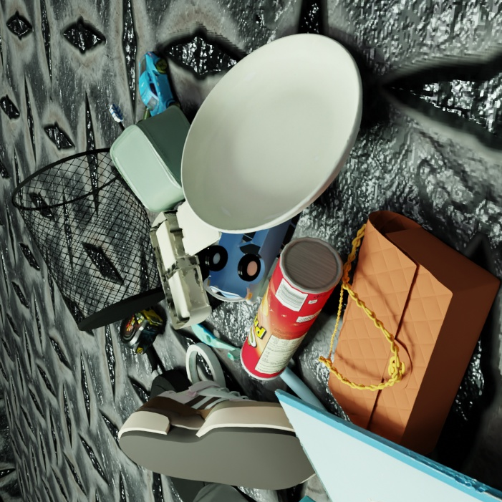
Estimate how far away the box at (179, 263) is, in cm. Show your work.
Opposite edges: (168, 211), (191, 326)
Real size across the line of sight ≈ 14.3 cm
Apparent size = √((191 - 168)² + (326 - 211)²) = 117 px
Focal length ≈ 660 px
Depth = focal length × real size / apparent size = 660 × 14.3 / 117 = 80.7 cm
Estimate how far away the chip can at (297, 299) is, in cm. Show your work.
Opposite edges: (325, 241), (246, 371)
Real size across the line of sight ≈ 14.0 cm
Apparent size = √((325 - 246)² + (371 - 241)²) = 152 px
Depth = focal length × real size / apparent size = 660 × 14.0 / 152 = 60.8 cm
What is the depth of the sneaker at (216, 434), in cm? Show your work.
Opposite edges: (117, 442), (313, 468)
Real size across the line of sight ≈ 23.1 cm
Apparent size = √((313 - 117)² + (468 - 442)²) = 198 px
Depth = focal length × real size / apparent size = 660 × 23.1 / 198 = 77.0 cm
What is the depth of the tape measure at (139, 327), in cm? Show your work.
Opposite edges: (124, 343), (158, 309)
Real size across the line of sight ≈ 7.5 cm
Apparent size = √((158 - 124)² + (343 - 309)²) = 48 px
Depth = focal length × real size / apparent size = 660 × 7.5 / 48 = 103.1 cm
